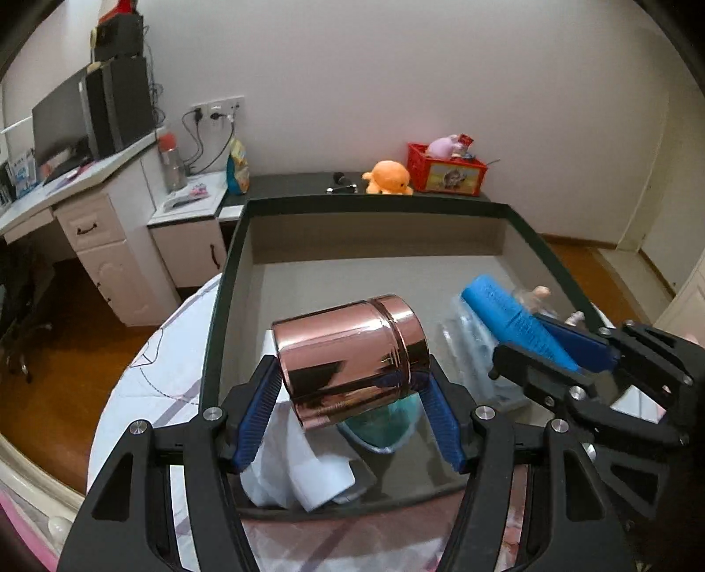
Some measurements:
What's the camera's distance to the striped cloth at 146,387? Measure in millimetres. 151
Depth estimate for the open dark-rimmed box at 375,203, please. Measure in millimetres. 243
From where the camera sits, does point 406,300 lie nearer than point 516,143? yes
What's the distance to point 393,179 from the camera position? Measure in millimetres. 940
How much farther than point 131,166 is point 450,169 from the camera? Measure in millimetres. 364
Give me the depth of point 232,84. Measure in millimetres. 805
